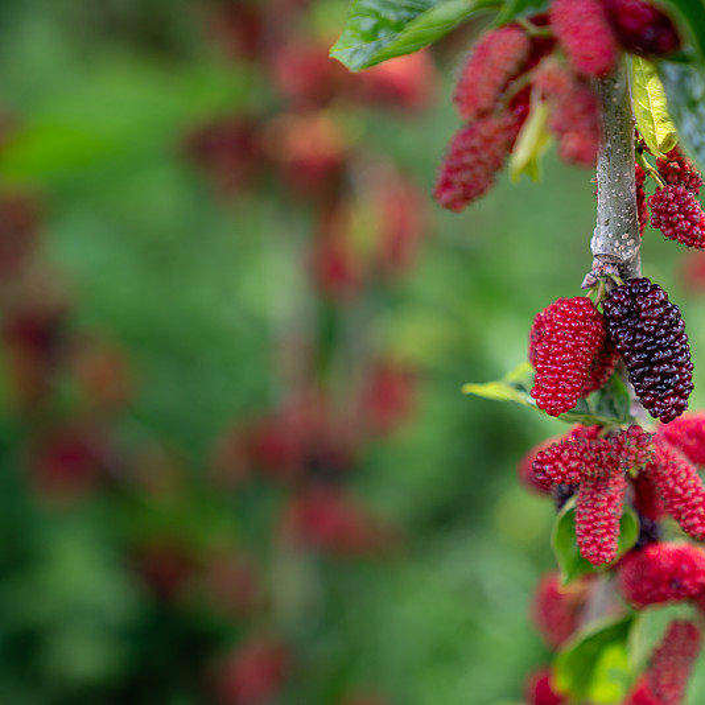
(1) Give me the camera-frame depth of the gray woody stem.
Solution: 0.256 m
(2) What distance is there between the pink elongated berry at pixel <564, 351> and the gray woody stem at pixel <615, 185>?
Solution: 0.031 m
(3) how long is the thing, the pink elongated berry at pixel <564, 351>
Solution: 0.022 m
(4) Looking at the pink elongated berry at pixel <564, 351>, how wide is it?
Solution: 0.012 m
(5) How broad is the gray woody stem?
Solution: 0.006 m
